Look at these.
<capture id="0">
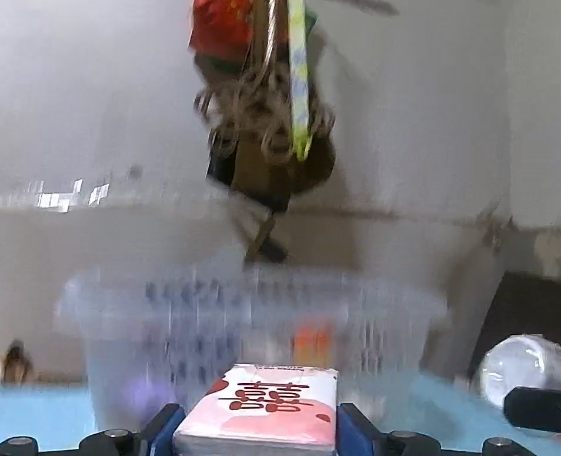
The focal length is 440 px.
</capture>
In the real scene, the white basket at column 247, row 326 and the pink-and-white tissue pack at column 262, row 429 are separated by thirteen centimetres, point to point.
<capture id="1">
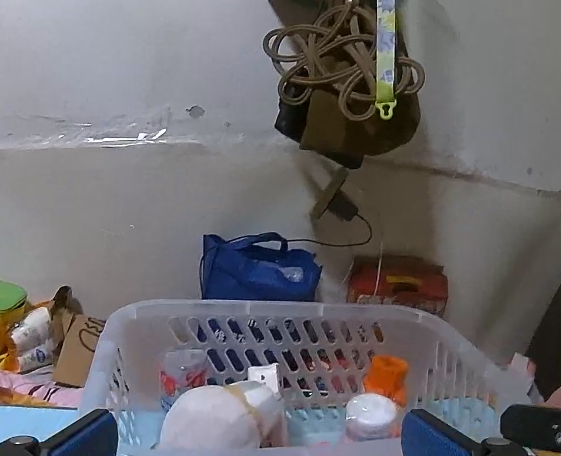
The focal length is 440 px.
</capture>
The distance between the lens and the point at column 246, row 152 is one hundred centimetres.
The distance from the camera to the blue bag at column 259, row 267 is ninety-three centimetres.
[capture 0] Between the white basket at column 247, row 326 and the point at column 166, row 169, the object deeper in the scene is the point at column 166, row 169.
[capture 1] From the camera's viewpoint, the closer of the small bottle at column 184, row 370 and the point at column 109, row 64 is the small bottle at column 184, row 370.
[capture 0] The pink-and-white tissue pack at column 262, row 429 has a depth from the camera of twelve centimetres.
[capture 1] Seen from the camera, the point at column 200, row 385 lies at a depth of thirty-three centimetres.
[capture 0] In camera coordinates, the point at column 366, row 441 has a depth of ten centimetres.
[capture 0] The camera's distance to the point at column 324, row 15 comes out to one hundred nineteen centimetres.
